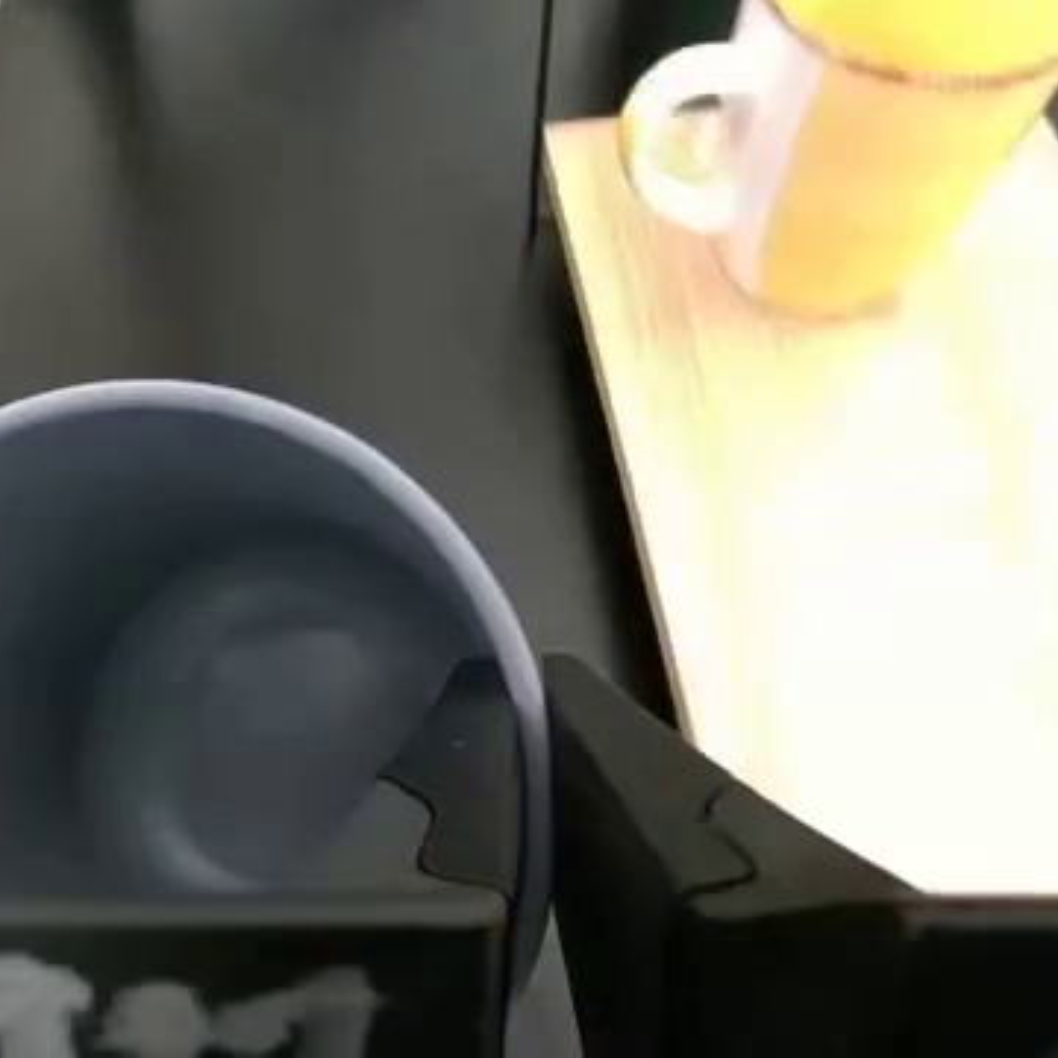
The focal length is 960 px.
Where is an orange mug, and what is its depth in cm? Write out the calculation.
Location: (865, 136)
Opposite edges: (624, 157), (1006, 157)
Span in the image = 1006 - 624 = 382 px
Real span ≈ 10.3 cm
Distance from the camera = focal length × real span / span in the image = 960 × 10.3 / 382 = 25.9 cm
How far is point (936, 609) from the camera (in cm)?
27.8
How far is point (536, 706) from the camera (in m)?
0.090
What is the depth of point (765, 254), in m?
0.305
